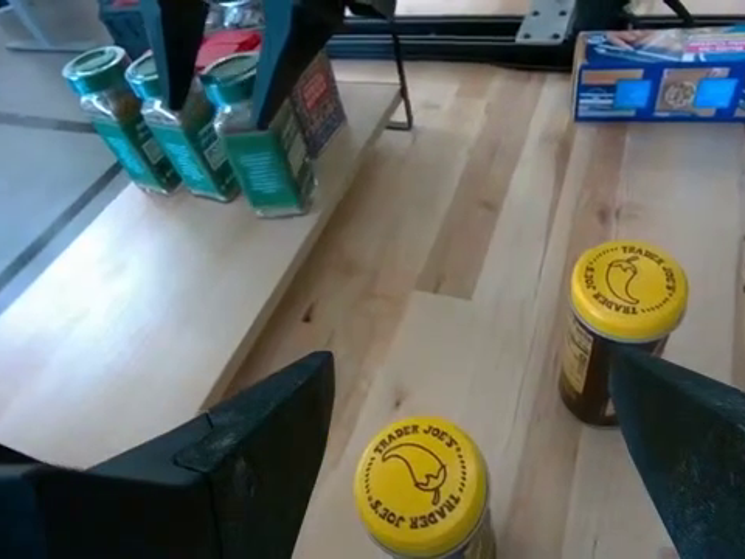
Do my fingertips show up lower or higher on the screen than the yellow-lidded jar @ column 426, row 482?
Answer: The fingertips are higher in the photo.
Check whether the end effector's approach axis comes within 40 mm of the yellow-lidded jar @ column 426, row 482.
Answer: No
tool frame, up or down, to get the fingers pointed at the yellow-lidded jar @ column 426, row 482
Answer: You'd move down.
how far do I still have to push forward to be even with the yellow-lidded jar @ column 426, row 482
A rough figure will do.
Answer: Still 5 cm.
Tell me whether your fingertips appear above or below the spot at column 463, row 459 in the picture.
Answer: The fingertips appear above the spot at column 463, row 459 in the picture.
